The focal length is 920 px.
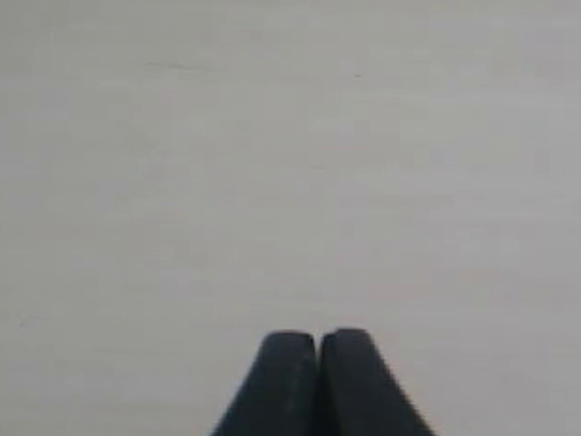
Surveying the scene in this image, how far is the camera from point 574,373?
14.78 inches

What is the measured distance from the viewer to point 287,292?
0.403 meters

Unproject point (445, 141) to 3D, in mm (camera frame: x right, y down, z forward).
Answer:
(86, -43, 512)

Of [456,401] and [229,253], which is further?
[229,253]

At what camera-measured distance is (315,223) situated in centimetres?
44.4

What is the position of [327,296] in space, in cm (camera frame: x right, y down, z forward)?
(1.6, 3.4, 40.2)

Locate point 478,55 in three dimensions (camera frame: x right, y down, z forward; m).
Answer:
(0.124, -0.107, 0.599)

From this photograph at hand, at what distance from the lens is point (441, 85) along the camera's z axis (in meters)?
0.563

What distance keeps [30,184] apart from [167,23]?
0.644 ft

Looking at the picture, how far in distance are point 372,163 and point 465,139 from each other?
2.48 inches

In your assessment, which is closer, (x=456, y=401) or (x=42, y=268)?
(x=456, y=401)

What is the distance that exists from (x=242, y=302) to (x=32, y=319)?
8.5 cm

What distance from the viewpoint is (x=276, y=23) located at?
2.034 ft

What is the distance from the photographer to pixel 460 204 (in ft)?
1.521

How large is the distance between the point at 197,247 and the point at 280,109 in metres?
0.135

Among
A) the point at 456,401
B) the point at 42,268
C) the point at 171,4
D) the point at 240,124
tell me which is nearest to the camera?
the point at 456,401

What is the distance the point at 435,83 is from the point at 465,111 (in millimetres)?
35

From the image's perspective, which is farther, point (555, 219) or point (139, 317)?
point (555, 219)

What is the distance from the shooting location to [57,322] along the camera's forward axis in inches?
14.98

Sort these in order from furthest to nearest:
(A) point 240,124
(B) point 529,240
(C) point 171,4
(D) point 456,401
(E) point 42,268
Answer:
(C) point 171,4 → (A) point 240,124 → (B) point 529,240 → (E) point 42,268 → (D) point 456,401

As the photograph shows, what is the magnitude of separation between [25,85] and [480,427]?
328 millimetres

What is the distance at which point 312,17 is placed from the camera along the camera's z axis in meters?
0.632

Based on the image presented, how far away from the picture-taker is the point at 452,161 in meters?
0.495
